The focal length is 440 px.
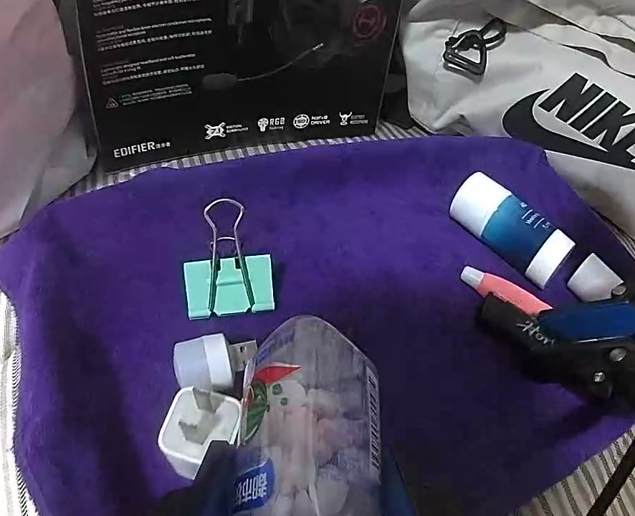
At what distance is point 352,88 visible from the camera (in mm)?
312

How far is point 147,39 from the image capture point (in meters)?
0.23

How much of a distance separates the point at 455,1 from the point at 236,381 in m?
0.30

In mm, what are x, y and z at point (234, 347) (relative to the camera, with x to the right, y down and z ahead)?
(-34, 36, 176)

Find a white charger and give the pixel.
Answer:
(200, 431)

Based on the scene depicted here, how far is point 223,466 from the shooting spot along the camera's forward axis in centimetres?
9.5

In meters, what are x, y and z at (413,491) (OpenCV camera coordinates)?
(0.022, 0.050, 0.085)

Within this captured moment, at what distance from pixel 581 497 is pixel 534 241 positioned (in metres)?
0.14

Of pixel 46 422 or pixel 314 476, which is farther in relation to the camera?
pixel 46 422

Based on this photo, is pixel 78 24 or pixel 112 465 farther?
pixel 78 24

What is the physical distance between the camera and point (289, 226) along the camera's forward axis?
0.25 meters

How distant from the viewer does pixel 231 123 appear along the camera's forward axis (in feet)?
0.97

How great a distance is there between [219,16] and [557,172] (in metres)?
0.26

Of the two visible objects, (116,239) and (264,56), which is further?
(264,56)

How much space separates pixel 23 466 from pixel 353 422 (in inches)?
4.44

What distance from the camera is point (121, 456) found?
0.15 metres

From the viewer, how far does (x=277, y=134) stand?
1.043 ft

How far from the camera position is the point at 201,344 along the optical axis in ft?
0.55

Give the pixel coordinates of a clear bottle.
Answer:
[307, 489]
